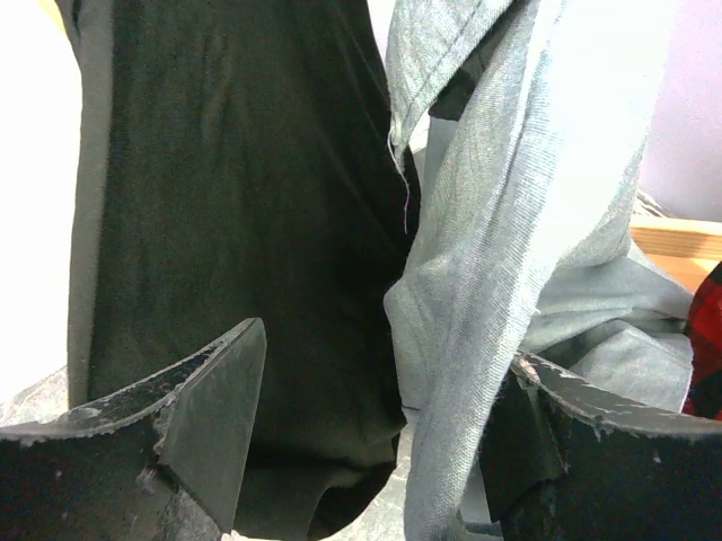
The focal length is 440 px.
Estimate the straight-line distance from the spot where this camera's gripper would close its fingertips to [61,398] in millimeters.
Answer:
496

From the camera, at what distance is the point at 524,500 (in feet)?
0.29

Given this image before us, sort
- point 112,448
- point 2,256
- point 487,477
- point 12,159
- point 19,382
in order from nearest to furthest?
point 112,448 → point 487,477 → point 12,159 → point 2,256 → point 19,382

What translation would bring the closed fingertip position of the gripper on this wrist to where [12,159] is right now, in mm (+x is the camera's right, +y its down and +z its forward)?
(-281, -108, 199)

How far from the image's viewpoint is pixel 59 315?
47.4 centimetres

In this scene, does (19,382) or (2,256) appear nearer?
(2,256)

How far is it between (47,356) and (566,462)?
0.59 metres

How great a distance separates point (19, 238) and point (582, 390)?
47.4 cm

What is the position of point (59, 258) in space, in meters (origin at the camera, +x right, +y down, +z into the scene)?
(-0.304, -0.011, 0.429)

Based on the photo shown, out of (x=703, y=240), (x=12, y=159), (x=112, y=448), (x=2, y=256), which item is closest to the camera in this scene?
(x=112, y=448)

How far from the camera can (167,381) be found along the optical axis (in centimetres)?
9.2

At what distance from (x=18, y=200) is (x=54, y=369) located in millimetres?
232

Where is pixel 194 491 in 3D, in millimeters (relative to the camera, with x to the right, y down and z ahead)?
(-35, 44, 87)

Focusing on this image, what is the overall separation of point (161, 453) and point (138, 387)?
22 millimetres

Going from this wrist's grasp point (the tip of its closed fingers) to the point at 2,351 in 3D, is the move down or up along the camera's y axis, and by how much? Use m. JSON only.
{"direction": "down", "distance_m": 0.068}

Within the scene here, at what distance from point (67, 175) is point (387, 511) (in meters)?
0.41

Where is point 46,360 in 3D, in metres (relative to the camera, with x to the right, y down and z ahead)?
(-0.370, 0.104, 0.501)

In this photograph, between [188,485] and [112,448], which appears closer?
[112,448]

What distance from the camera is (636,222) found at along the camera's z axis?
18.22 inches

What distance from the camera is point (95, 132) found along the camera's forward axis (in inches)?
3.96

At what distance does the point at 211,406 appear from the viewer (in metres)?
0.10

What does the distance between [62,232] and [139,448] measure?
1.420 ft

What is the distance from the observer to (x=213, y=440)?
0.321 ft

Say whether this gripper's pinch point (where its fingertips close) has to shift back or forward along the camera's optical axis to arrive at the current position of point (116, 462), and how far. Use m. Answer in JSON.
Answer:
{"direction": "back", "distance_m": 0.089}

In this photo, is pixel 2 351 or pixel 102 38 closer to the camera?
pixel 102 38

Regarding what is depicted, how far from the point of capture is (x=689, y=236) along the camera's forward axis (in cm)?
45.3

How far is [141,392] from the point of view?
86 mm
